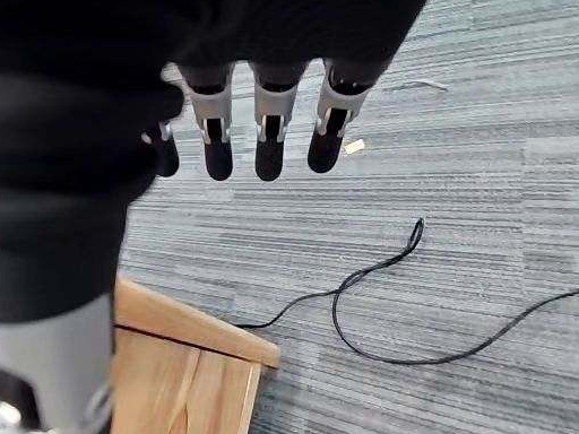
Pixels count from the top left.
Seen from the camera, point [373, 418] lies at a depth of 56.2 cm.
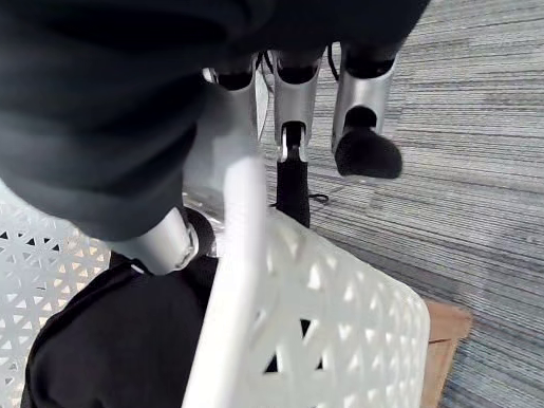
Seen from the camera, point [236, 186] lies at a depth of 7.4 cm.
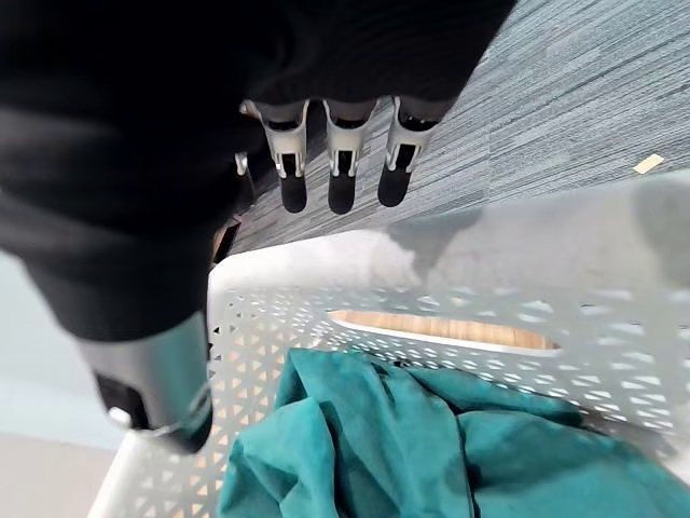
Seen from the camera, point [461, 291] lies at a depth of 13.6 cm.
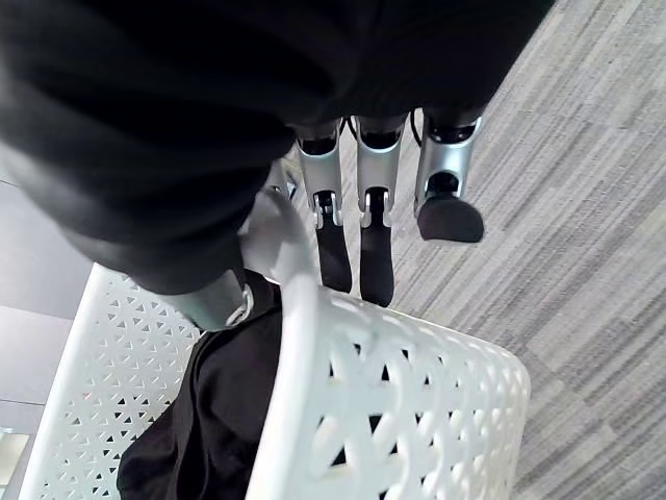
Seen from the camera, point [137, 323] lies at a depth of 26.2 cm.
